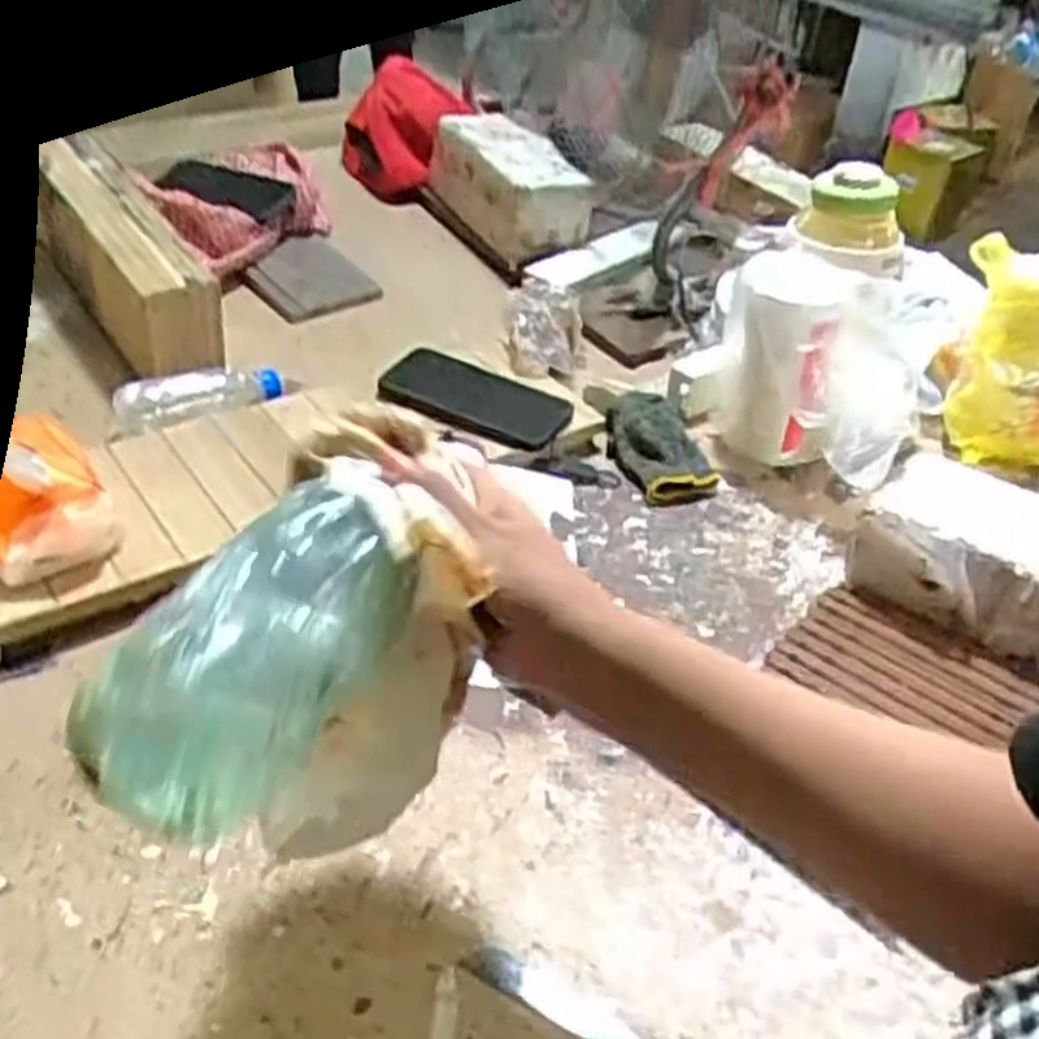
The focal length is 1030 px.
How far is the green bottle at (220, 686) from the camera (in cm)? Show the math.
Edge pixels: (340, 479), (150, 829)
True size ≈ 16.0 cm
Size in the image = √((340 − 150)² + (829 − 479)²) = 398 px
Depth = focal length × true size ÷ size in the image = 1030 × 16.0 ÷ 398 = 41.4 cm
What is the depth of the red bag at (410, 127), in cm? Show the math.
Edge pixels: (437, 78), (365, 189)
True size ≈ 18.6 cm
Size in the image = √((437 − 365)² + (189 − 78)²) = 132 px
Depth = focal length × true size ÷ size in the image = 1030 × 18.6 ÷ 132 = 145.1 cm
